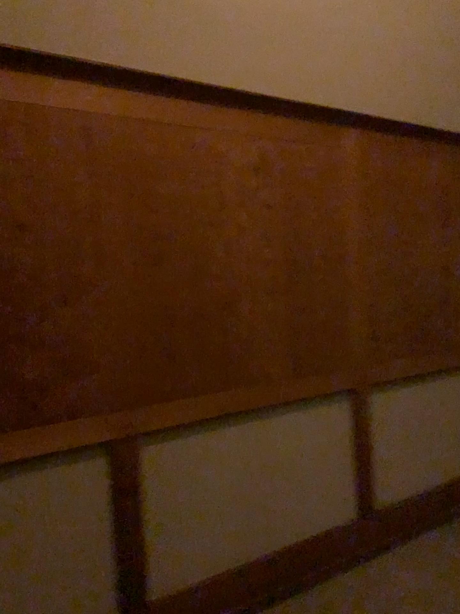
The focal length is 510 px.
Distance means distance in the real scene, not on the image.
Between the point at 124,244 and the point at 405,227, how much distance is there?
1733 millimetres

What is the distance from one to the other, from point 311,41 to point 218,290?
4.60 ft

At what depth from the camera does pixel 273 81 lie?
95.5 inches

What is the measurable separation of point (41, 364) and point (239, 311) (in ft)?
2.87

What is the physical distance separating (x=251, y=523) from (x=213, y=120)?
1797mm

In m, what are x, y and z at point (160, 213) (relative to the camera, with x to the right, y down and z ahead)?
(-0.28, -0.35, 2.05)

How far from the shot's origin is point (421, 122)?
307 centimetres

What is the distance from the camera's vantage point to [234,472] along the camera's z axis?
227 centimetres

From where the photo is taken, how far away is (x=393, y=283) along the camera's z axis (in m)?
2.87

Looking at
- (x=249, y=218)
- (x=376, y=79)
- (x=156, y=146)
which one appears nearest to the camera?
(x=156, y=146)

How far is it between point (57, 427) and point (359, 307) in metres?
1.63

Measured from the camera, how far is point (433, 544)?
270 cm

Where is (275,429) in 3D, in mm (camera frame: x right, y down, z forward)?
(220, 608, 2406)

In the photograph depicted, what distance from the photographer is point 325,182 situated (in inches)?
102

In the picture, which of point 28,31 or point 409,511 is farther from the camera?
point 409,511

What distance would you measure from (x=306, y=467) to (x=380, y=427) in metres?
0.58

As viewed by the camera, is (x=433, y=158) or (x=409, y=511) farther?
(x=433, y=158)

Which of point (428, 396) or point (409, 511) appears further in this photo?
point (428, 396)

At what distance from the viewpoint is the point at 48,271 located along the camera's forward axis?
1788mm

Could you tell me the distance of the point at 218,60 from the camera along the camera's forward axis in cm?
225

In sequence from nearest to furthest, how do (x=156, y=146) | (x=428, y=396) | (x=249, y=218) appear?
(x=156, y=146) → (x=249, y=218) → (x=428, y=396)

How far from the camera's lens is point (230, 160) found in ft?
7.37

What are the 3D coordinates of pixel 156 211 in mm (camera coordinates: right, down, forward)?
(-293, -356, 2039)
